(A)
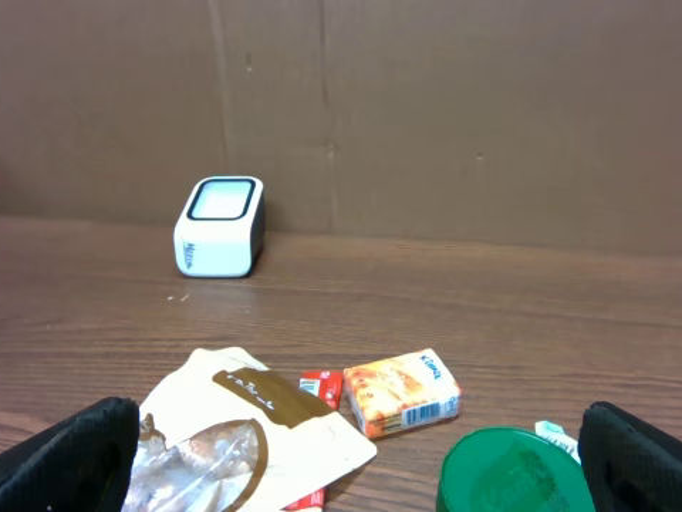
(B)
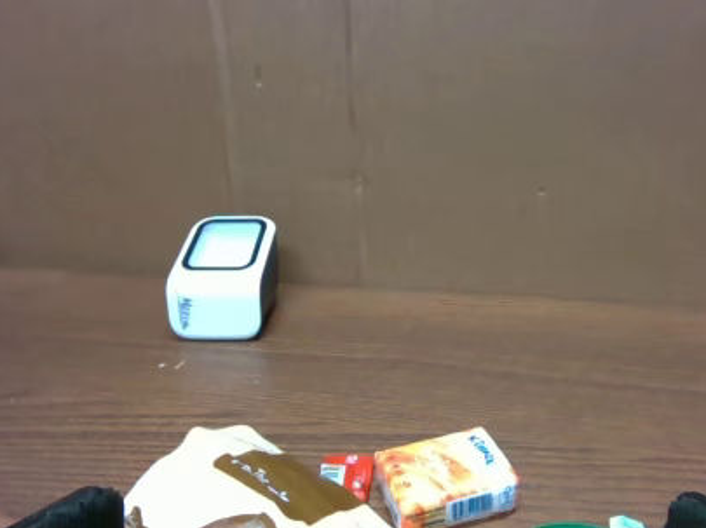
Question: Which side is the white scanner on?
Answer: left

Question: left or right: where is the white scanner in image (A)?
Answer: left

